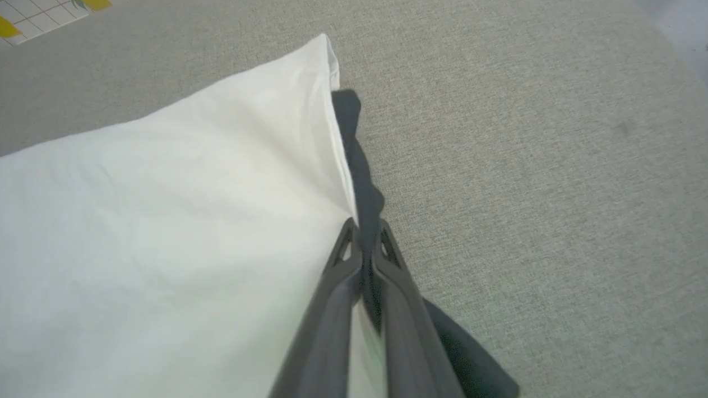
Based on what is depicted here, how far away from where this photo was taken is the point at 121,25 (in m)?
0.22

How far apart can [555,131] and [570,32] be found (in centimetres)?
8.1

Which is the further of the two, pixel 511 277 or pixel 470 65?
pixel 470 65

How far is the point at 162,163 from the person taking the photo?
160mm

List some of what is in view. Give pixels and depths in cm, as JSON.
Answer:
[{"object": "shirt", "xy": [165, 222], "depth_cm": 15.3}]

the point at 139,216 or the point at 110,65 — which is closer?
the point at 139,216

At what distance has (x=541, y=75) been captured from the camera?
0.16 m

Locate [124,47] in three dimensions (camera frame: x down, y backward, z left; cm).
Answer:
(-11.9, -20.9, 18.0)

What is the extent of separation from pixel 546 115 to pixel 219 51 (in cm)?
21.4

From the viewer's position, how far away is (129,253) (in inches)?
5.92

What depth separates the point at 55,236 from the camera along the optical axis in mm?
157

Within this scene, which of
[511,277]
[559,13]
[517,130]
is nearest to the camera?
[511,277]

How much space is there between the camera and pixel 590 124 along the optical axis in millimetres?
144

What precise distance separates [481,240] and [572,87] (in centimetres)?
10.8

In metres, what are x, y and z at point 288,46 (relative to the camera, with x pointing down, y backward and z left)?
(-0.103, -0.185, 0.044)

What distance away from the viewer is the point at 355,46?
0.592 feet

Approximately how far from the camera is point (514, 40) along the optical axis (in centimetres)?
17.1
